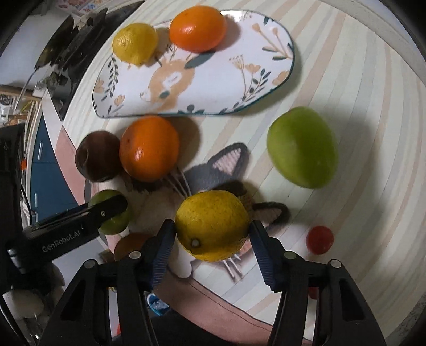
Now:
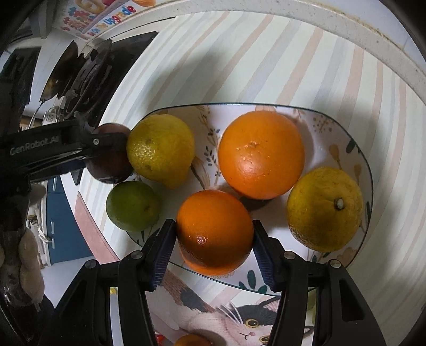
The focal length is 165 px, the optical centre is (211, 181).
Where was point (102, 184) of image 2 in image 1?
[84, 105]
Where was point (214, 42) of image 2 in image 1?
out of view
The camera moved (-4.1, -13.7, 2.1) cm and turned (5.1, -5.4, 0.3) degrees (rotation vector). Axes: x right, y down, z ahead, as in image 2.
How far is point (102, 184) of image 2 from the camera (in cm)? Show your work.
In image 1: (84, 105)
Lens distortion: too large to triangulate
Estimated depth ≈ 24.9 cm
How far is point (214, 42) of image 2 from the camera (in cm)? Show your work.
In image 1: out of view, so can't triangulate
Estimated depth ≈ 17.6 cm
